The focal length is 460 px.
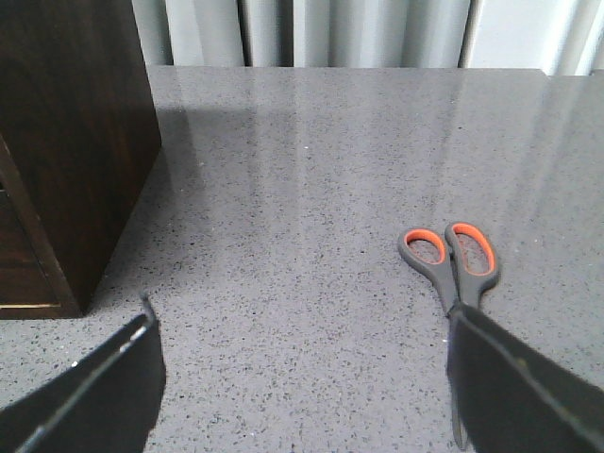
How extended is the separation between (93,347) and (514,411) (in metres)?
0.302

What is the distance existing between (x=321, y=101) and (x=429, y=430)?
448mm

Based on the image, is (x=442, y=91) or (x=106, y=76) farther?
(x=442, y=91)

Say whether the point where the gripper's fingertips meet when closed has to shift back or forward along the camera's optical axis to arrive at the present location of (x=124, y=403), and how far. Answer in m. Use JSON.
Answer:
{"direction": "back", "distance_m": 0.029}

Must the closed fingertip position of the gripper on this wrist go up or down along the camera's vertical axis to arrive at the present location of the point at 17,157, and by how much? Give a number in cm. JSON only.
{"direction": "up", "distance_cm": 6.5}

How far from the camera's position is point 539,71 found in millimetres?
690

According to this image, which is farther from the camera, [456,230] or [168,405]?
[456,230]

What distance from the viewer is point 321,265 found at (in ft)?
1.241

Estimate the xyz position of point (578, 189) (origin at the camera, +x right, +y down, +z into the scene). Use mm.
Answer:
(270, -27, 462)

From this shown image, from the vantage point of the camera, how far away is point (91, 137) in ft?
1.127

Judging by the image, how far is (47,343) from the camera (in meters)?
0.319

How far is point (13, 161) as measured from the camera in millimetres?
255

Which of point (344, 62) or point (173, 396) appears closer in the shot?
point (173, 396)

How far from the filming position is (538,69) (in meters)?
0.697

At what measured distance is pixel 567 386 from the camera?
0.254 feet

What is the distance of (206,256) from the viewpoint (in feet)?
1.270

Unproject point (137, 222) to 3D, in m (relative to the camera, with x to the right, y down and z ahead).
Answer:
(-0.152, 0.005, 0.419)

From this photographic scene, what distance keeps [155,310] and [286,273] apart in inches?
4.04

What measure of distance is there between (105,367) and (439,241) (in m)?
0.335

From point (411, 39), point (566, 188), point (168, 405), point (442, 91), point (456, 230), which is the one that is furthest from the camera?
point (411, 39)

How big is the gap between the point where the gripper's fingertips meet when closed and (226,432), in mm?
187

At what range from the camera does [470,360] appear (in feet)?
0.320

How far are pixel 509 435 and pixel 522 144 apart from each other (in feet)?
1.662

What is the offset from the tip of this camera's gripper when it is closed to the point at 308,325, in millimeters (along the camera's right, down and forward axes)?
(1, 46, 214)

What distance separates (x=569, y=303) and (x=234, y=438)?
25.8 centimetres

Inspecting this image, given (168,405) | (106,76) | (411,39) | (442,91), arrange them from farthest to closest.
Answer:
(411,39) > (442,91) > (106,76) > (168,405)

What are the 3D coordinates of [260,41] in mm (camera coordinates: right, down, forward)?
(-68, -263, 696)
